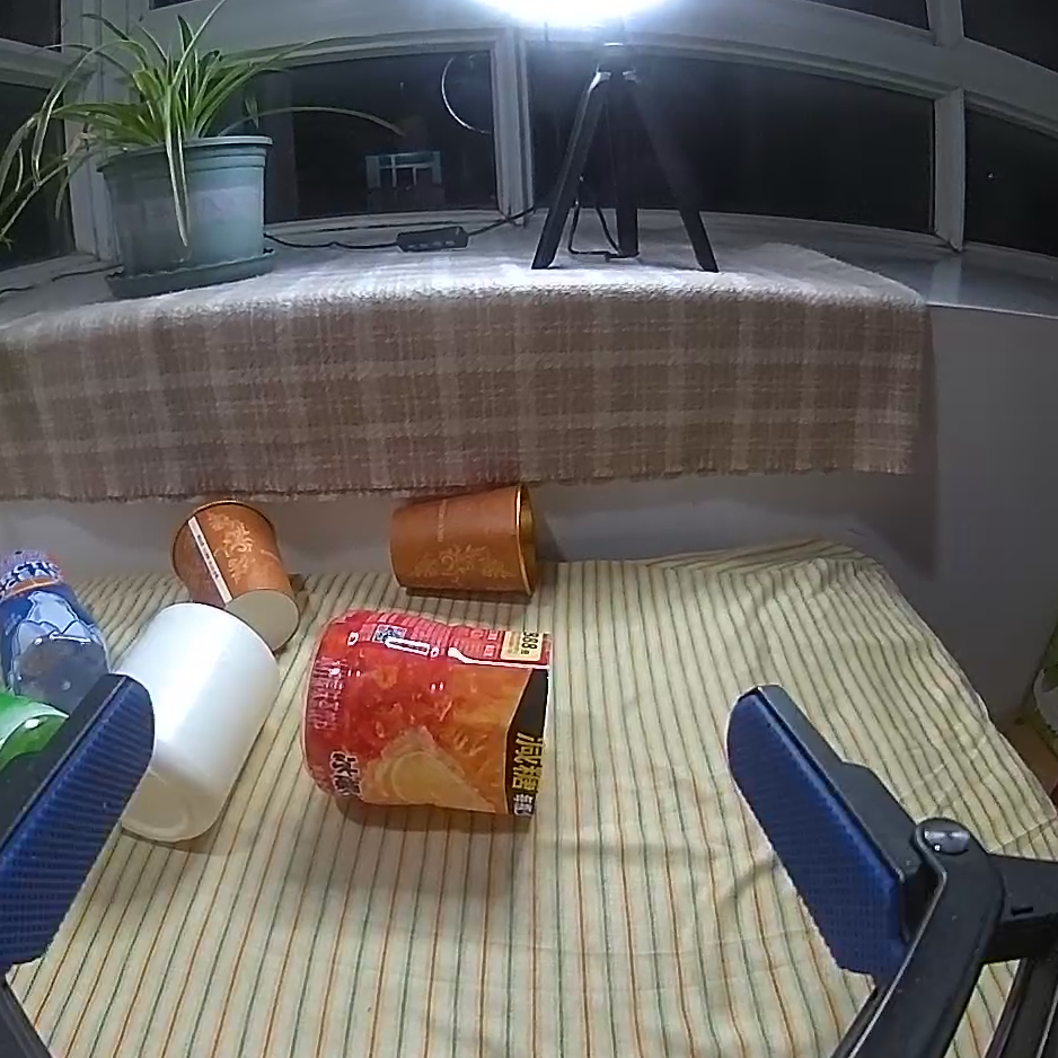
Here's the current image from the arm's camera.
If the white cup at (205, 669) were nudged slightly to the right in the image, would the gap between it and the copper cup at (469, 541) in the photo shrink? yes
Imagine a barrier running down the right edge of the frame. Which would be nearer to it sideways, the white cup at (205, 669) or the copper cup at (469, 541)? the copper cup
